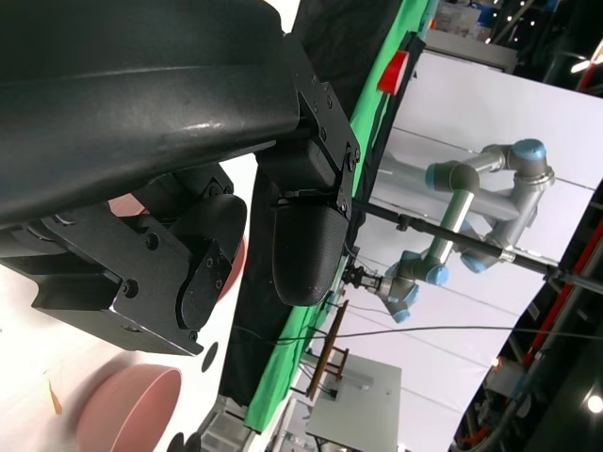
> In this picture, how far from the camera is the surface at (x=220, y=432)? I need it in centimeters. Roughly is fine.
122 cm.
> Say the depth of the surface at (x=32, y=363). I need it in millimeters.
273 mm.
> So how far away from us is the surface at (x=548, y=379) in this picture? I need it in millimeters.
4319 mm.
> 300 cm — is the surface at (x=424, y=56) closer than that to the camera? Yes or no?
Yes.
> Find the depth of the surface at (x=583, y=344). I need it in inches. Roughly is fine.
156 in.
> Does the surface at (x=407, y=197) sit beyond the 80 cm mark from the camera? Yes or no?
Yes.
